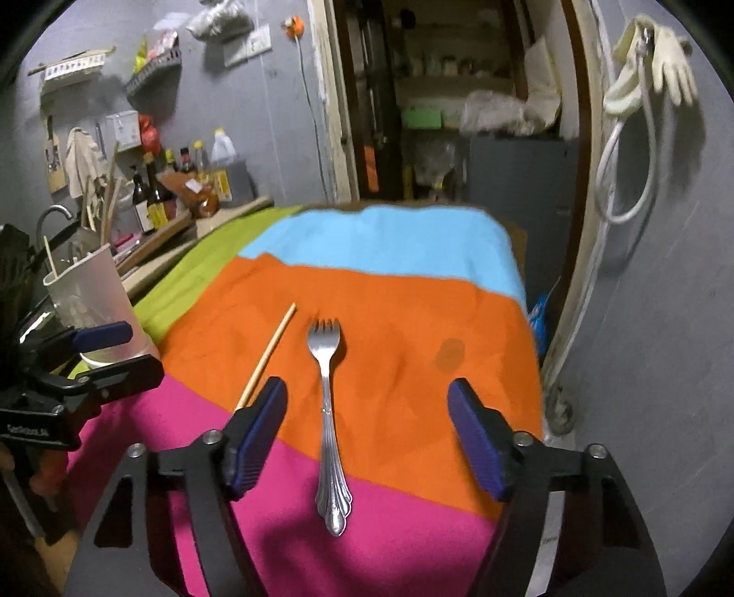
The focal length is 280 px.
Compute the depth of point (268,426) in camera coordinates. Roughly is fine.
0.09 meters
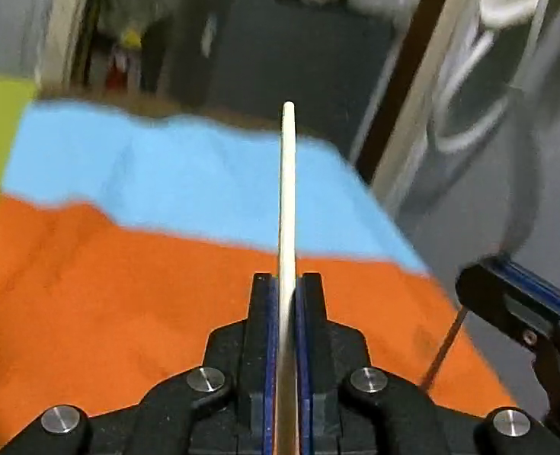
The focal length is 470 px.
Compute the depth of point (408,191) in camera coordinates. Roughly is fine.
1.02 meters
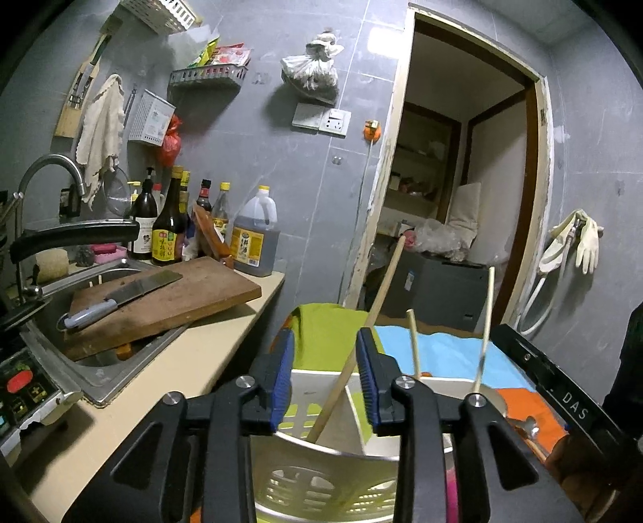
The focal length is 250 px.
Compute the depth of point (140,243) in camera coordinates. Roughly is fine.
0.54 meters
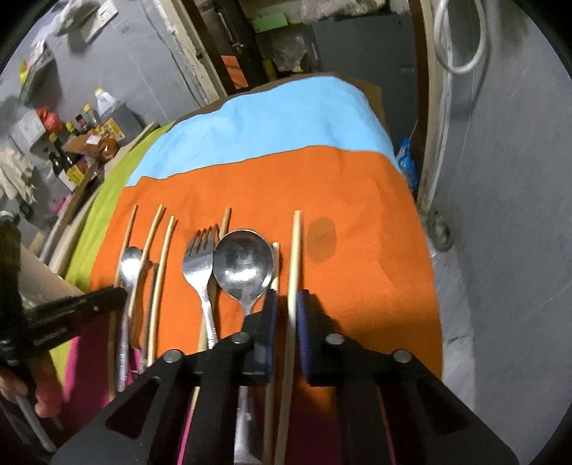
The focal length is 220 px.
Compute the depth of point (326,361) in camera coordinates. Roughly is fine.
0.07 meters
